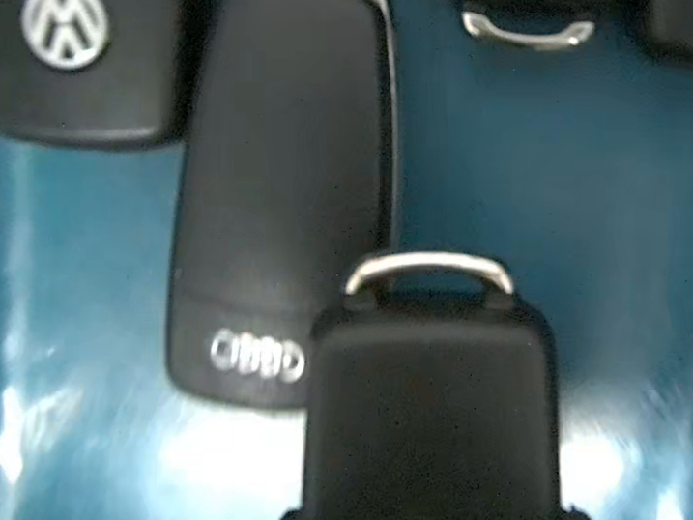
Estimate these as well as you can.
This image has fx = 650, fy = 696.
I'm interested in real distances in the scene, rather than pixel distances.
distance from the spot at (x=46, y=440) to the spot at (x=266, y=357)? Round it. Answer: 6 cm
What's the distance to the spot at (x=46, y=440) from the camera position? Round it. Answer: 14 cm
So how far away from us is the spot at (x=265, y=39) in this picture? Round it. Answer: 10 cm
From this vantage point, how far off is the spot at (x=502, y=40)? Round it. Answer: 10 cm
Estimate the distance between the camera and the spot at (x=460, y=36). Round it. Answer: 10 cm
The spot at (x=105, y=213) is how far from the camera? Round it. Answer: 13 cm
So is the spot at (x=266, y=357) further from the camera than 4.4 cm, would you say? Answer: yes
